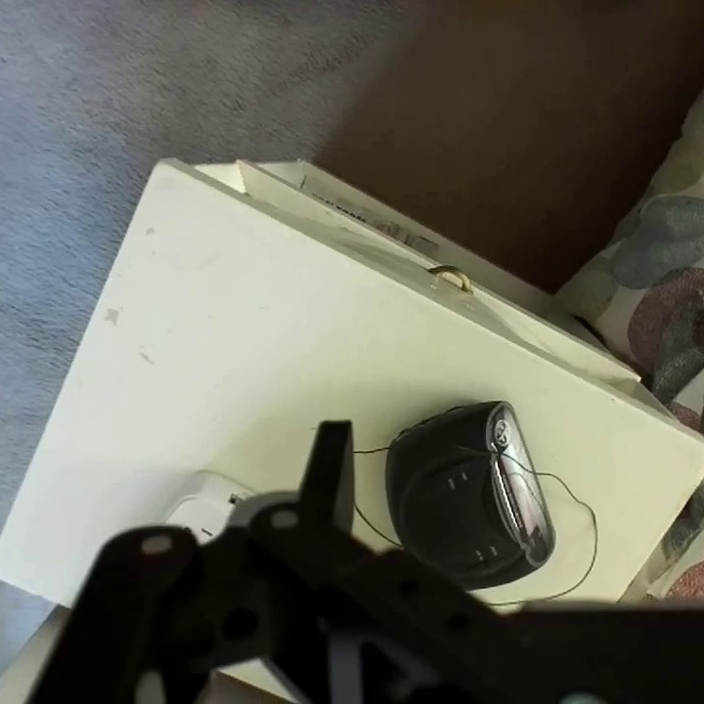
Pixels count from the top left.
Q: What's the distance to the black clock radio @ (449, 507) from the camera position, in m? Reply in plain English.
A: The camera is separated from the black clock radio @ (449, 507) by 0.497m.
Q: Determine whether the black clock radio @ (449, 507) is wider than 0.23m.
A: No
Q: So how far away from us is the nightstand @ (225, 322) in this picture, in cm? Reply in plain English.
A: The nightstand @ (225, 322) has a depth from the camera of 51.2cm.
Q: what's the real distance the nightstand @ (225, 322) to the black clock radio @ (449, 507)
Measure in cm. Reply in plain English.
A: The 3D distance between the nightstand @ (225, 322) and the black clock radio @ (449, 507) comes to 20.6cm.
